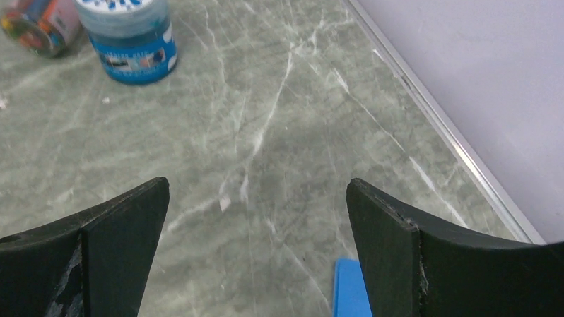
Distance from the claw tips to the blue-lidded jar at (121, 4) is estimated at 16.4 cm.
